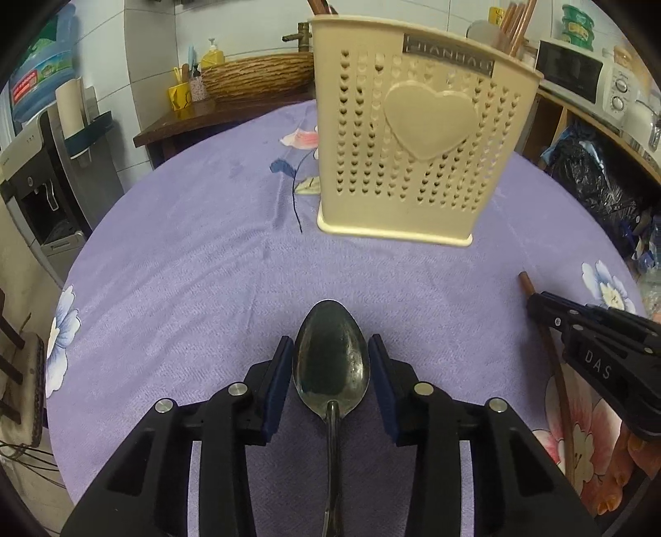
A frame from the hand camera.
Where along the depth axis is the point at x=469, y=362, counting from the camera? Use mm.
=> approx. 129mm
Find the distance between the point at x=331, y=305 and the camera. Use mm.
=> approx. 126mm
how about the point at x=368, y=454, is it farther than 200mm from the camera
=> no
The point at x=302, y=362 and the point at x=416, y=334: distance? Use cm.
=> approx. 7.1cm
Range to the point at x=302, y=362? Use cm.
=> approx. 10.9cm
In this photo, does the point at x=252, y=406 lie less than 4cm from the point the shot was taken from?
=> no
